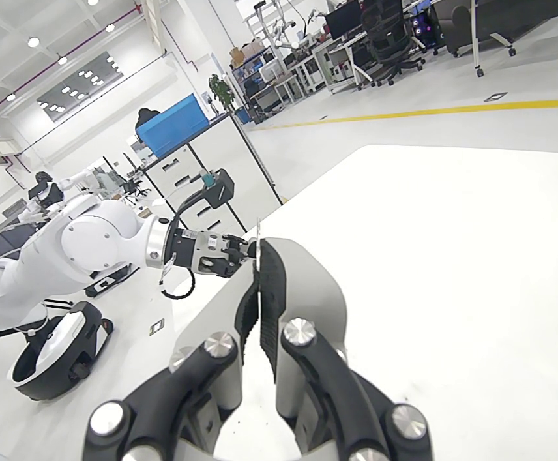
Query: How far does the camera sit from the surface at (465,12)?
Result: approx. 336.9 cm
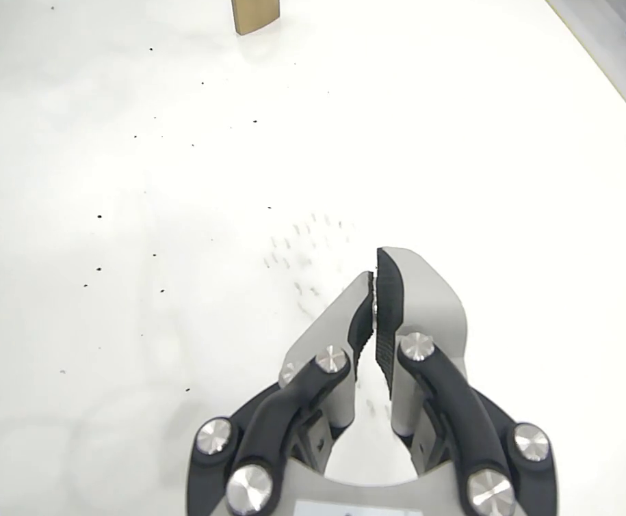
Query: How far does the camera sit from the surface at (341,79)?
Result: approx. 28.2 cm
